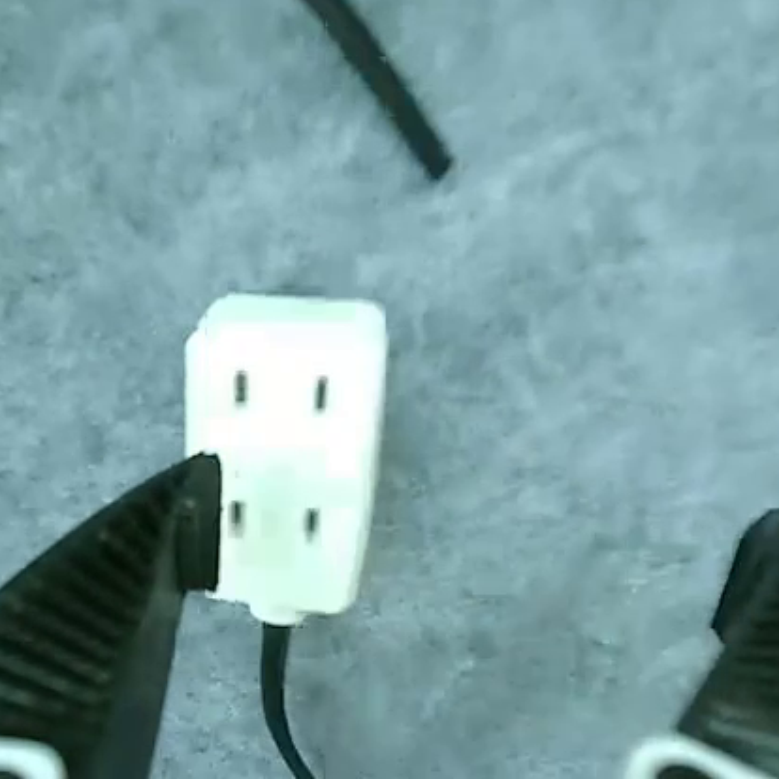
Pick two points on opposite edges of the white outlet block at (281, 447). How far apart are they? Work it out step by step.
True size ≈ 5.6 cm
Endpoints: (273, 623), (288, 296)
Size in the image = √((288 - 273)² + (623 - 296)²) = 327 px
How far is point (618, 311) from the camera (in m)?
0.140
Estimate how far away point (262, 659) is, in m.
0.165
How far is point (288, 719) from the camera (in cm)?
18.1
